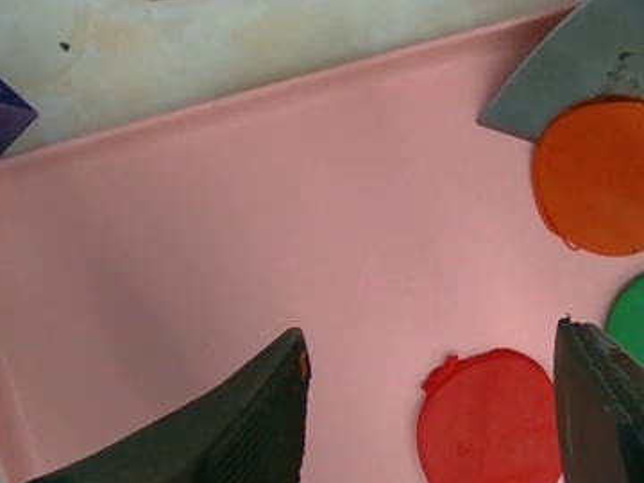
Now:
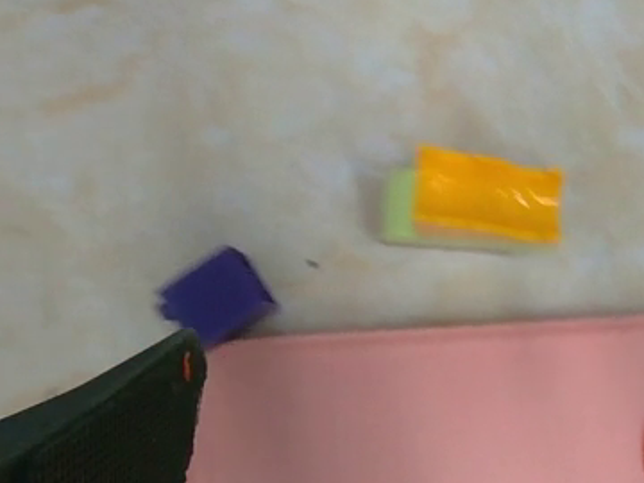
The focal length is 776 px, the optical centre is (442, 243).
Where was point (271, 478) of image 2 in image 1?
[86, 324]
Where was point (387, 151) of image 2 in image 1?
out of view
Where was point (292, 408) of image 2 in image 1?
[89, 235]
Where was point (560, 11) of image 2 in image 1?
out of view
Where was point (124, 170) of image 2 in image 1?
out of view
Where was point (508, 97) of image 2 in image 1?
out of view
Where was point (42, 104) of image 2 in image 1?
out of view
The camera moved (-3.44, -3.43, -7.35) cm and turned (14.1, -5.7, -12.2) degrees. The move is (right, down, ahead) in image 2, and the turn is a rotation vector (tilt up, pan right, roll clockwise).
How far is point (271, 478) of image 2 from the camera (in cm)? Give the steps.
In image 1: (86, 324)
Lens distortion: small
With the camera's turn undone = (86, 324) rotated by (-14.1, 5.7, 12.2) degrees = (133, 446)
Parallax in x = 133 - 271 = -138 px
Pixels from centre = 133 - 442 = -309 px
Depth = (focal length · move right - pixels from centre · move ahead) / parallax = (776 · (-3.44) - (-309) · (-7.35)) / (-138) = (-2669.44 - 2271.15) / (-138) = -4940.59 / (-138) = 35.8 cm
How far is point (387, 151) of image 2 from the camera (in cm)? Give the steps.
In image 1: out of view, so can't triangulate
Estimated depth ≈ 38.4 cm
